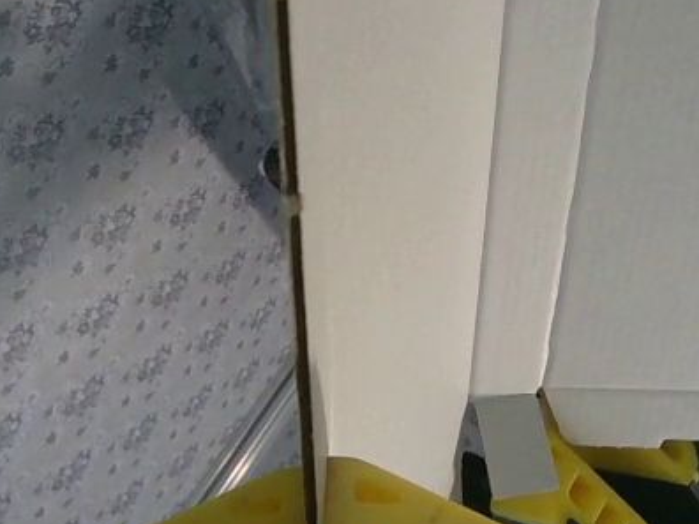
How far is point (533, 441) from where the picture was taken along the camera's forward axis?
0.242 metres

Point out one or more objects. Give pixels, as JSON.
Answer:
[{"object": "paper box", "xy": [412, 133]}]

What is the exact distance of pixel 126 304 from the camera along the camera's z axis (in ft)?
2.093

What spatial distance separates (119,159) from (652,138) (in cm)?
46.4

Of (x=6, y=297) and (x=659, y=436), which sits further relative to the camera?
(x=6, y=297)

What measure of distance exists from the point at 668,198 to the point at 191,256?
55.4cm

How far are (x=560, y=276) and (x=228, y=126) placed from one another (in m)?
0.498

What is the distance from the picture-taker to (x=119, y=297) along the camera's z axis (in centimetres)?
62.5

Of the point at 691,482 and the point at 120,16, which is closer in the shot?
the point at 691,482

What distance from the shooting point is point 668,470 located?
266mm

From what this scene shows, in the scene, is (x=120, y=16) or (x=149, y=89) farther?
(x=149, y=89)

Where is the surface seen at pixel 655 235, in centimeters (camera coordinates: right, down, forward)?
(8.6, -0.8, 19.9)

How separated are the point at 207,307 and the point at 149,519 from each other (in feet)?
0.936

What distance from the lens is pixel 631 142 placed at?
18.3 cm

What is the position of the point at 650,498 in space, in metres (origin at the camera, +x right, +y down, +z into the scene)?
(0.119, 0.094, 0.282)

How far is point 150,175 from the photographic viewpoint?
1.952ft

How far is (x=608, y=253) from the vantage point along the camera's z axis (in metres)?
0.201

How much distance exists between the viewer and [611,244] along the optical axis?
0.656ft
